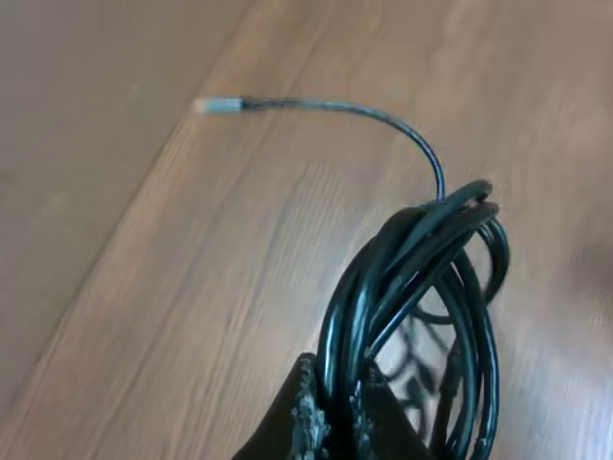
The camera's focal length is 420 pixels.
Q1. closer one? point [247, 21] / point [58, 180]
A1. point [58, 180]

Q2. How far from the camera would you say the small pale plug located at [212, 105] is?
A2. 727 millimeters

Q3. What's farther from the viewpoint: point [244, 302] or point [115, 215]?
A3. point [115, 215]

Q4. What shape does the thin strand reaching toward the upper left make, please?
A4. A curved arc

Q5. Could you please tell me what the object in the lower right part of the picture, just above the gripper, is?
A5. It is a bundled black cable.

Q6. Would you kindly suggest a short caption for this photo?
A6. Coiled black cable above a wooden surface

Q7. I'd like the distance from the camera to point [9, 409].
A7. 641 millimeters

